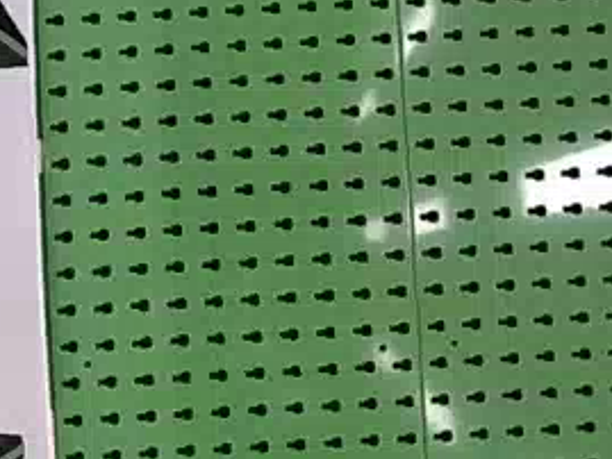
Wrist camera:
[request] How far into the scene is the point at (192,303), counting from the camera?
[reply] 675 millimetres
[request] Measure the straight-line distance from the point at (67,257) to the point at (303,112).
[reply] 391 millimetres
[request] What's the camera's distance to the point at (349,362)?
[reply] 690 millimetres
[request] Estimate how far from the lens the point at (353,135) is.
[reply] 704 millimetres
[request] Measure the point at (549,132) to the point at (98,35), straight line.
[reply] 651 millimetres
